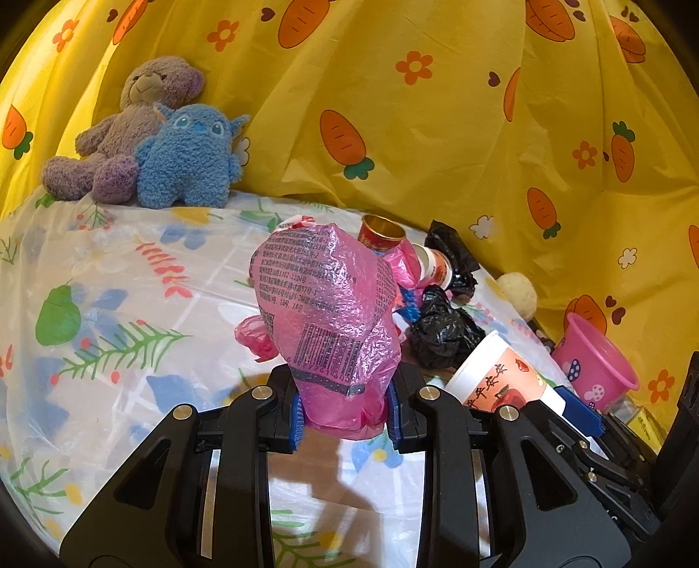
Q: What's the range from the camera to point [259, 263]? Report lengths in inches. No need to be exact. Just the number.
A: 4
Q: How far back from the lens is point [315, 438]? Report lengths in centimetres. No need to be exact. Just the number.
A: 16
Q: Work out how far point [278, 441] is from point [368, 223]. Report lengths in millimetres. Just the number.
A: 318
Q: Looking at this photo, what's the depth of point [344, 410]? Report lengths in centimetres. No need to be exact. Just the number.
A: 8
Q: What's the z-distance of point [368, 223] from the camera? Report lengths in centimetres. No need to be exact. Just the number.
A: 35
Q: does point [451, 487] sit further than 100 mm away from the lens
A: no
